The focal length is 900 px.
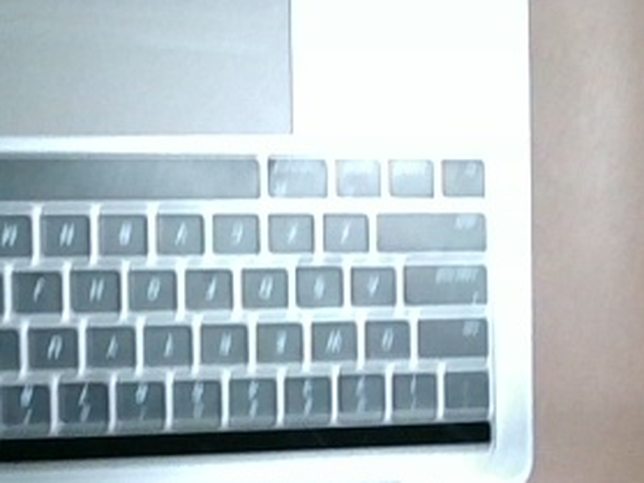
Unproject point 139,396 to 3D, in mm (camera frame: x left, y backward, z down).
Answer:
(60, -287, 51)

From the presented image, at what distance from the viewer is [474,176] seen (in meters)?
0.321

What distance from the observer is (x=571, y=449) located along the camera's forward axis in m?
0.328

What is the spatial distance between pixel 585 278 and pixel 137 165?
16.4cm

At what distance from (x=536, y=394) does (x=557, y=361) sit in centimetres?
1.4

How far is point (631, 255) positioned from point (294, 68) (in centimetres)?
13.9

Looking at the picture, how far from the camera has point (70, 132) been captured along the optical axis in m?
0.287

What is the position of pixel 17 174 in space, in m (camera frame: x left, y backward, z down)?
(0.099, -0.282, -0.022)

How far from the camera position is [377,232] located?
1.019 ft

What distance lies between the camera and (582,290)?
333mm

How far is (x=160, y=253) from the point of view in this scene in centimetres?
29.2

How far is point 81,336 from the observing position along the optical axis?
0.284 m

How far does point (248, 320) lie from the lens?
298 millimetres

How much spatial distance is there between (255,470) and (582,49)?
18.9 cm

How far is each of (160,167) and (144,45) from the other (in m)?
0.041

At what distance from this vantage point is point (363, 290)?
1.011ft

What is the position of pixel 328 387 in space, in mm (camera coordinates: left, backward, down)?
(-2, -304, 50)

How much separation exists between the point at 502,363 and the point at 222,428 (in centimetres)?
10.0
